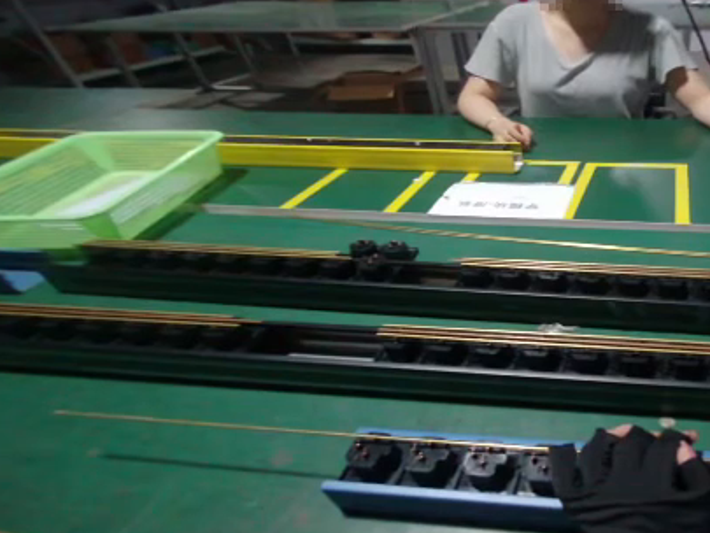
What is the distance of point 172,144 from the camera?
3.889 feet

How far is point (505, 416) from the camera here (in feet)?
1.58

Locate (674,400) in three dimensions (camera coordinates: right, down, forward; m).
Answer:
(0.257, 0.158, 0.413)

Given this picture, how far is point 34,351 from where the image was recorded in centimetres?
74.4

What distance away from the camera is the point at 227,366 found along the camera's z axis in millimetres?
609

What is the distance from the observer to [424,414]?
1.685 ft

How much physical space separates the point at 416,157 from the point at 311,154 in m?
0.18

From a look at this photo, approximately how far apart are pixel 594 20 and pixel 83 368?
1.14 meters

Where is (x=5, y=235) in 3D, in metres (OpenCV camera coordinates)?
(-0.477, -0.063, 1.115)

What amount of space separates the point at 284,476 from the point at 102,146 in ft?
3.16

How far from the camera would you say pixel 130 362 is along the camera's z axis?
67.7 centimetres

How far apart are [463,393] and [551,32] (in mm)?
1102

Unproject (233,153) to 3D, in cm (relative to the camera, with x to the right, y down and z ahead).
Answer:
(-19.5, -26.7, 114.8)

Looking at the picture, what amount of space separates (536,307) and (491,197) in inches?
15.50

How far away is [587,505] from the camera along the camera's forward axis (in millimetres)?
321

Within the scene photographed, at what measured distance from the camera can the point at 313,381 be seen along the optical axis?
57.6cm

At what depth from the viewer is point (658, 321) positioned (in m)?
0.50
